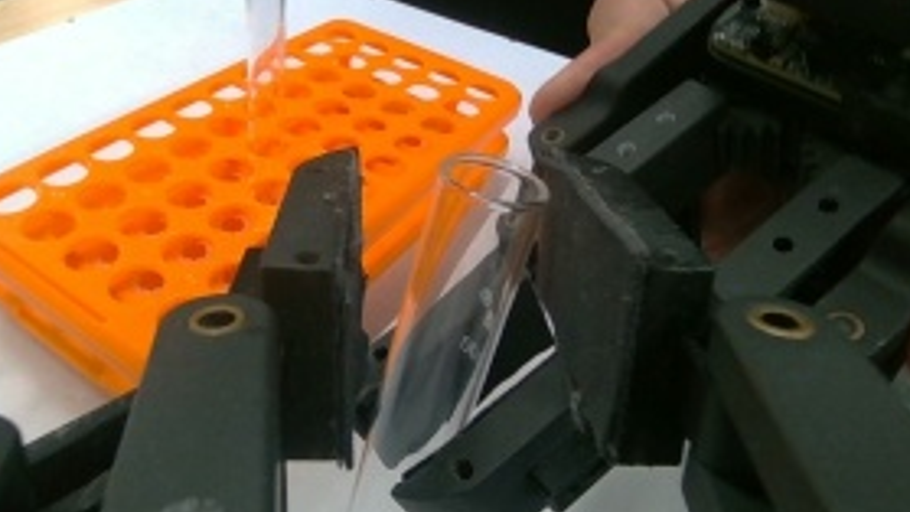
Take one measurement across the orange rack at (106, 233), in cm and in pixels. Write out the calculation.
Physical span: about 24.7 cm
Edges: (3, 309), (496, 78)
Apparent span = sqrt((496 - 3)^2 + (309 - 78)^2) = 544 px
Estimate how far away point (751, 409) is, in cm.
6.2
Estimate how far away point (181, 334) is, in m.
0.070
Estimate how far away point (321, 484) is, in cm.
23.1
